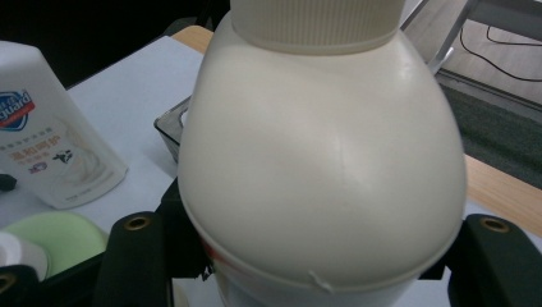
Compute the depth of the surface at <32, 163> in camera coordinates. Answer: I'd say 0.281 metres.
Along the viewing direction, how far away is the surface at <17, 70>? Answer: It's about 0.227 metres away.
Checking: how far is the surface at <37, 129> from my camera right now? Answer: 0.263 metres from the camera.
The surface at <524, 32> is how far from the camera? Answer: 1.279 metres, roughly.
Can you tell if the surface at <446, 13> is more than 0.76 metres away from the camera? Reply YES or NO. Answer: YES
